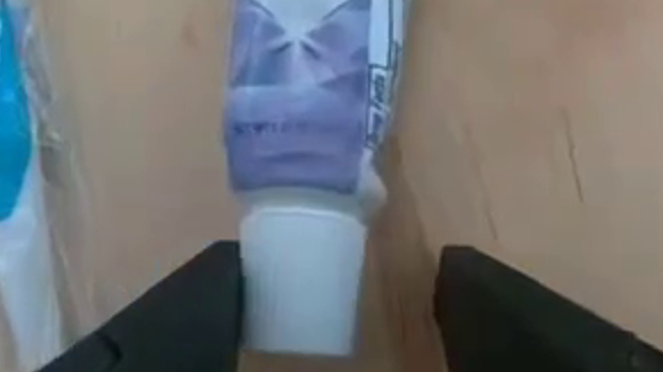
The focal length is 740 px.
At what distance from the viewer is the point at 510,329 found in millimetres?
95

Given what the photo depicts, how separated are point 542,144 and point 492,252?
0.018 meters

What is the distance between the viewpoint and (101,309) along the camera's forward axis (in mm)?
115

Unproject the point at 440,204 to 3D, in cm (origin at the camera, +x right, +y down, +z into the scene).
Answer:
(1.6, 0.3, 11.5)

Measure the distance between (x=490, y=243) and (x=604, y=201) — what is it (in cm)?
1.8

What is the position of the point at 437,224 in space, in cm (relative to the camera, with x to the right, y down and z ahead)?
(1.6, 0.6, 11.4)

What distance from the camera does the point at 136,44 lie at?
12.0 cm

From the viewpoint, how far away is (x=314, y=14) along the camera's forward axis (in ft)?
0.331

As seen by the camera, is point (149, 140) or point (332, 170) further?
point (149, 140)

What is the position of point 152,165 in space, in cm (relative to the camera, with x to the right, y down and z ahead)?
(-2.9, -0.3, 11.7)

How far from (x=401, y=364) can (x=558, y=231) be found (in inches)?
1.21

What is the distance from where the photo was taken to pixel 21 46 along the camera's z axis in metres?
0.118

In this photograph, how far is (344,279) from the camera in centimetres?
10.0

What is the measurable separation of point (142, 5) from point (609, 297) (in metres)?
0.086

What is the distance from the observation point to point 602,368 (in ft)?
0.250

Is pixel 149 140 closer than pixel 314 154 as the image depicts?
No

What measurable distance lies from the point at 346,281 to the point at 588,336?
0.032 m

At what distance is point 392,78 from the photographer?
0.341ft

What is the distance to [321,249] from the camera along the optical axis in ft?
0.321
